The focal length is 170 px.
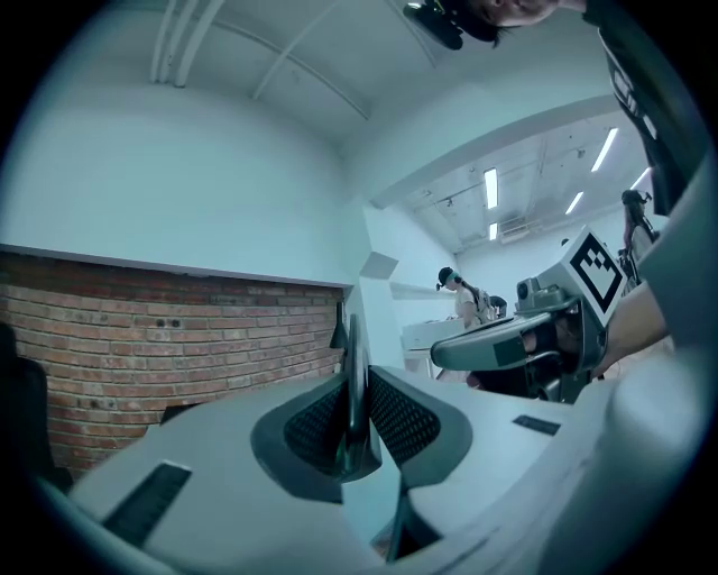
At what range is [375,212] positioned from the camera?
4.373 feet

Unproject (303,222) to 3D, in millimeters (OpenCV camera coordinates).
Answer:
(-352, -390, 1009)

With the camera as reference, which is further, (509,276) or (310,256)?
(509,276)

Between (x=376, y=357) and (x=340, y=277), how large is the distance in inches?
23.71

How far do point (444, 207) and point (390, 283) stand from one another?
8.385ft

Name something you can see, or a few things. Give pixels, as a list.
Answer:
- calculator (351,371)

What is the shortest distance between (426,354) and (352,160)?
199.9 centimetres

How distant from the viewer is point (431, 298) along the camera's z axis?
300.5cm

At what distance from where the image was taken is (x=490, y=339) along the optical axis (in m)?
0.105

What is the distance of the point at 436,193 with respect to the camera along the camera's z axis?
2606mm

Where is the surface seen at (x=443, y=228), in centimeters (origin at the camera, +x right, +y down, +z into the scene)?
(211.4, -138.7, 383.0)

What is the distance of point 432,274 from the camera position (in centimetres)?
286.9

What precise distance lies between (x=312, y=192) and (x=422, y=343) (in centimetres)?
160.8

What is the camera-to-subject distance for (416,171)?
1.055 m

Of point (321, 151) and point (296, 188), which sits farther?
point (321, 151)

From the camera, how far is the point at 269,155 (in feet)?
2.947

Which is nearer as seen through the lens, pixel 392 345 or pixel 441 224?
pixel 392 345

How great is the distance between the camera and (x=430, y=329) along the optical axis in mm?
1484
